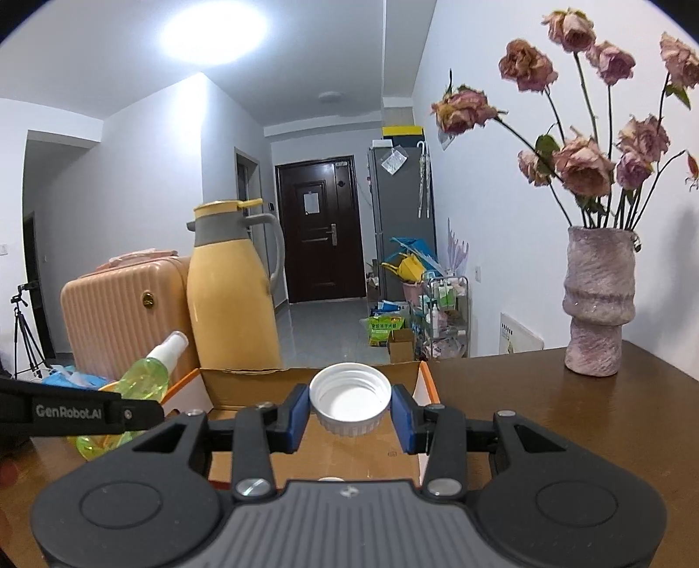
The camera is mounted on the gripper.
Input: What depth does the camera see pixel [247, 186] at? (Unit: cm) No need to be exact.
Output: 383
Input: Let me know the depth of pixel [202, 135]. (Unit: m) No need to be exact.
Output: 2.38
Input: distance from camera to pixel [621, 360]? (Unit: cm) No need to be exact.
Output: 45
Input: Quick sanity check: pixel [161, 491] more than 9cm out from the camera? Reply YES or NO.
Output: NO
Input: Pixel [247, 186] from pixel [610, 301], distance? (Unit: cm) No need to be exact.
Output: 420
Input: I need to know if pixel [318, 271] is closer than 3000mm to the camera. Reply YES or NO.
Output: NO
